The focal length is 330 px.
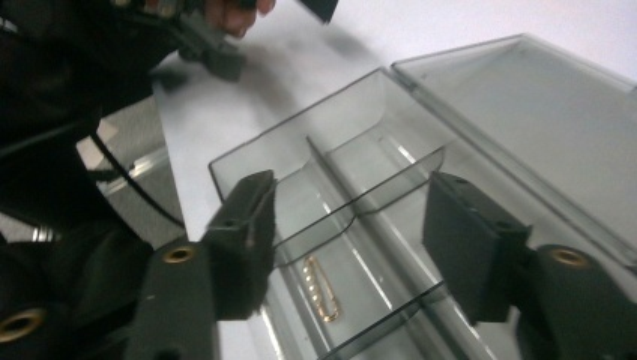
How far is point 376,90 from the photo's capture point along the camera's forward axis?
0.21 meters

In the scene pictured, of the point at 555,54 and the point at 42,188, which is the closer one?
the point at 555,54

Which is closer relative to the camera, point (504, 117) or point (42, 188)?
point (504, 117)

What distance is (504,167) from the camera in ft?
0.63

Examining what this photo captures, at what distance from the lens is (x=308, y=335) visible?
166mm

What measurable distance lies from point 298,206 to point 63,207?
0.31 meters

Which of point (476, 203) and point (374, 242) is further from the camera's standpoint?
point (374, 242)

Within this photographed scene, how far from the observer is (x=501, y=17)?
10.59 inches

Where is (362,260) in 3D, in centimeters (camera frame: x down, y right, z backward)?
(4.5, 2.5, -18.1)

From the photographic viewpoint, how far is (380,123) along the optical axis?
0.23m

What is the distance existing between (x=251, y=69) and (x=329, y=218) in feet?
0.67

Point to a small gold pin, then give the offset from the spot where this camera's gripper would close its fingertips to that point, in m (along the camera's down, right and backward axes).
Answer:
(320, 290), offset (0.054, -0.007, -0.065)

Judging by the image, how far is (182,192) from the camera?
0.25 m

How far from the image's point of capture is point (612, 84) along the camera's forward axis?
205 millimetres

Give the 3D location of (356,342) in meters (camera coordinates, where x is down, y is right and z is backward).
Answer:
(0.074, 0.018, -0.147)

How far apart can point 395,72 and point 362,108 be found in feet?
0.15

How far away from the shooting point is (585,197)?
0.558ft

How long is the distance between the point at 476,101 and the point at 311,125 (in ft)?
0.38
